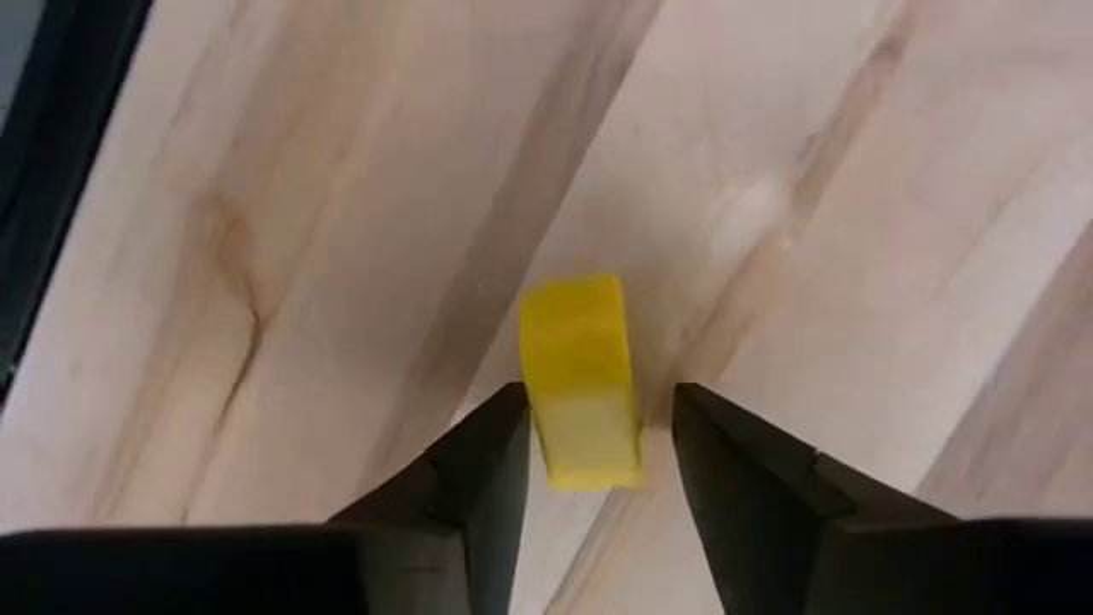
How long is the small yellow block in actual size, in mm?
39mm
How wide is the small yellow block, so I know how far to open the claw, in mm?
18mm
